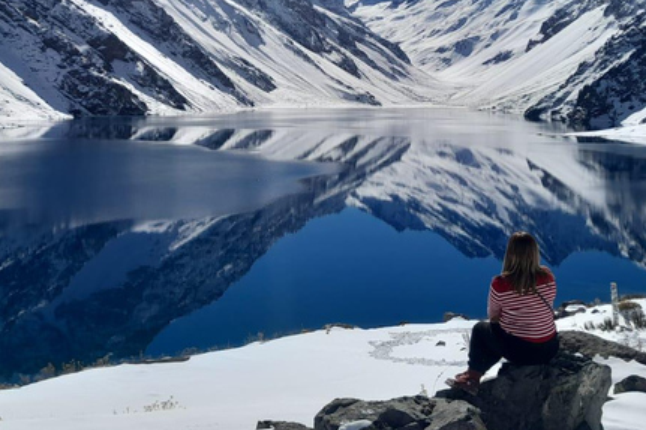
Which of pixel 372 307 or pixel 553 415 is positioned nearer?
pixel 553 415

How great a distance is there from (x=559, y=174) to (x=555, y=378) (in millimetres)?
56144

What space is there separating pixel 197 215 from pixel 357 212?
10882mm

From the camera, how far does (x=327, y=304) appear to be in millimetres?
26846

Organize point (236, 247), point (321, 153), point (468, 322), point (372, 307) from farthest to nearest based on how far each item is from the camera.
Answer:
point (321, 153) → point (236, 247) → point (372, 307) → point (468, 322)

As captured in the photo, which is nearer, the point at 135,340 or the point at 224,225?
the point at 135,340

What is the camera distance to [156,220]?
37.3 metres

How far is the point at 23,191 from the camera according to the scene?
43.6 meters

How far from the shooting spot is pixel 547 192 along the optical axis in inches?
2014

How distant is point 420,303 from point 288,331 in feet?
20.3

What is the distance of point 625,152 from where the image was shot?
266 ft

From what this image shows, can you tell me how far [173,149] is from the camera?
7299 centimetres

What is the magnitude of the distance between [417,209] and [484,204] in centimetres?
467

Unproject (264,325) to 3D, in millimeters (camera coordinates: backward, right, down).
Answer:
(-24343, -2155, 3964)

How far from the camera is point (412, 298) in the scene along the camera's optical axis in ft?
91.2

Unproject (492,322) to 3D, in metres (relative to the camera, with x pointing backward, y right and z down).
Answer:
(-7.81, 1.82, 1.17)

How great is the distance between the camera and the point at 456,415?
7027 millimetres

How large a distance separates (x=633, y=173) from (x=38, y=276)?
52265 mm

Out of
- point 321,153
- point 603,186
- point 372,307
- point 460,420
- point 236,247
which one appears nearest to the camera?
point 460,420

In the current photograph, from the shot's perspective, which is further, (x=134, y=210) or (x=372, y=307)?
(x=134, y=210)

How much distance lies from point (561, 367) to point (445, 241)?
1187 inches

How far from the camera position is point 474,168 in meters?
63.4

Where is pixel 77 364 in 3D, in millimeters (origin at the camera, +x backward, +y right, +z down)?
(-19412, -7288, 4460)
